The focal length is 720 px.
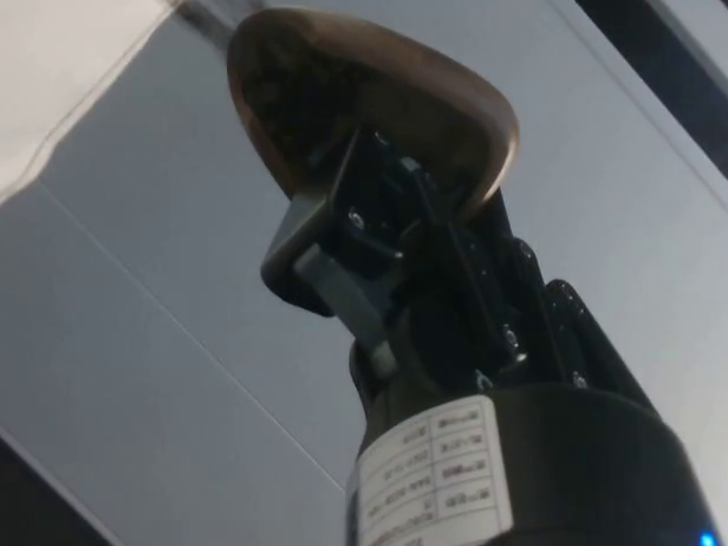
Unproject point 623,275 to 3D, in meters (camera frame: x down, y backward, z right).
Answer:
(0.005, -1.268, 0.454)

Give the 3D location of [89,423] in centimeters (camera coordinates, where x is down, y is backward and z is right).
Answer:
(27.9, -133.2, -50.8)

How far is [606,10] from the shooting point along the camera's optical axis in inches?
67.52

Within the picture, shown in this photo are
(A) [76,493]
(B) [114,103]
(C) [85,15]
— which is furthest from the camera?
(A) [76,493]

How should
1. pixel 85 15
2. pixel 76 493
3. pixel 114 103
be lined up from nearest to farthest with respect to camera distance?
pixel 85 15
pixel 114 103
pixel 76 493

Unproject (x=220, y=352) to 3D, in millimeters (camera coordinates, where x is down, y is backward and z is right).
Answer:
(142, -1279, -256)

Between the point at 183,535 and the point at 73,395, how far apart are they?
13.09 inches

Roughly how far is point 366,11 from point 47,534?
3.717ft

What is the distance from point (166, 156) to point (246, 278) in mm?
247

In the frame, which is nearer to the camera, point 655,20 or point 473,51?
point 473,51

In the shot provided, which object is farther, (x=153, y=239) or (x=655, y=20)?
(x=655, y=20)

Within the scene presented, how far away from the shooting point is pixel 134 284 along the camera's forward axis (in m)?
1.276

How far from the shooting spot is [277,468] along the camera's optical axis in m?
1.302

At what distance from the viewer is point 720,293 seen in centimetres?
125.7

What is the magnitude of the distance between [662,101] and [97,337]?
42.01 inches

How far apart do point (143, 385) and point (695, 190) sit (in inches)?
40.44

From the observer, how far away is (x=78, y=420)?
4.374 ft

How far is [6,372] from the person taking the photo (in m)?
1.330

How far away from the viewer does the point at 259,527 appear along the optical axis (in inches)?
52.22

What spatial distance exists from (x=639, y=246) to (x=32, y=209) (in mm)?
1060

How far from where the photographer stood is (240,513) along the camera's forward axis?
1.327 meters

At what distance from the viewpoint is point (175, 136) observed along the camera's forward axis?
1.228m

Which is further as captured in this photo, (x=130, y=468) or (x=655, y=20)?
(x=655, y=20)
